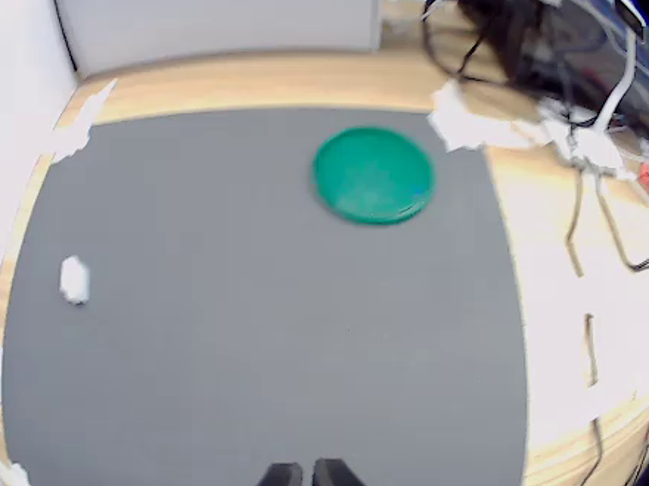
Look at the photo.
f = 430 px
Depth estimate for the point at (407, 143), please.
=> Estimated at 30.4 cm.
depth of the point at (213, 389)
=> The depth is 22.0 cm.
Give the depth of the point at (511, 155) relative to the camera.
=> It's roughly 31.2 cm from the lens.
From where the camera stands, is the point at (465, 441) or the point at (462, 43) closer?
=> Looks like the point at (465, 441).
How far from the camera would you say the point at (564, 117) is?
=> 33.2 cm or so.
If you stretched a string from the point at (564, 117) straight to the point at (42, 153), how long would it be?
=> The distance is about 54.7 cm.
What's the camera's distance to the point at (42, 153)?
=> About 32.1 cm.
